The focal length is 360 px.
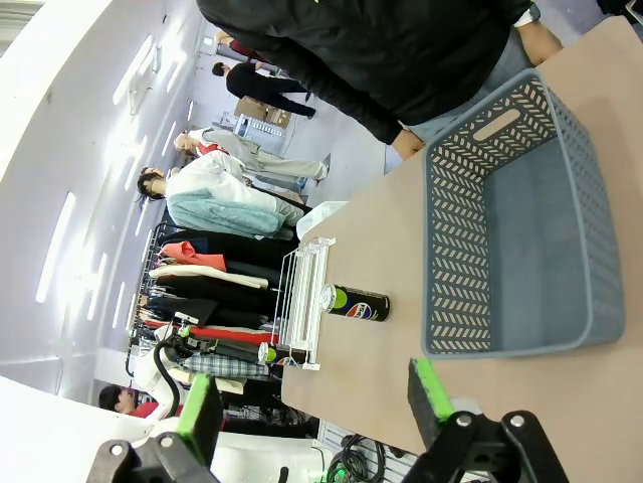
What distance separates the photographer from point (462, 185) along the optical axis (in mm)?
523

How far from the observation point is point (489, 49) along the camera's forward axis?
0.576 m

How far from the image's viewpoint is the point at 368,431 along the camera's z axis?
686 mm

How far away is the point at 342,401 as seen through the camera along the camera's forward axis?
816 millimetres

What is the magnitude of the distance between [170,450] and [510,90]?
482 millimetres

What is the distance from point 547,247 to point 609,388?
206 millimetres

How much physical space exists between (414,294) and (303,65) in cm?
51.0

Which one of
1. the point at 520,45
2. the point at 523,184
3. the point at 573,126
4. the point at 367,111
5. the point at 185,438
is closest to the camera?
the point at 185,438

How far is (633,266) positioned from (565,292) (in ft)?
0.328

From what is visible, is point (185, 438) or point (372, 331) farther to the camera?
point (372, 331)

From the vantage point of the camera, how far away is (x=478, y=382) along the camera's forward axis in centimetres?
47.0

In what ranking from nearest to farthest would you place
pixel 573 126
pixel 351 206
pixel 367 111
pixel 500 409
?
pixel 573 126
pixel 500 409
pixel 367 111
pixel 351 206

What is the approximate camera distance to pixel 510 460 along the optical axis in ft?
0.261

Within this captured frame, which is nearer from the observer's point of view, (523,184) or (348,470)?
(523,184)

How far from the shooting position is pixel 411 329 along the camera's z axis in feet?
2.153

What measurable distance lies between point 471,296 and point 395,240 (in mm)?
330

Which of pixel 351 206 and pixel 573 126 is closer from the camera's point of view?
pixel 573 126

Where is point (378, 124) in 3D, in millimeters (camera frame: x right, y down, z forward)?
(128, -284, 795)

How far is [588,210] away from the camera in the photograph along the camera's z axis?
281 millimetres

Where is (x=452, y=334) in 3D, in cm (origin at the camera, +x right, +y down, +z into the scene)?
(16.9, 11.1, 44.3)

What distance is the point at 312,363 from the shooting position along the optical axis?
101.0 cm

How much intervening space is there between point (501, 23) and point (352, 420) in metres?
0.894

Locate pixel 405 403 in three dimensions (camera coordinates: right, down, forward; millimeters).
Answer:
(151, 279, 608)
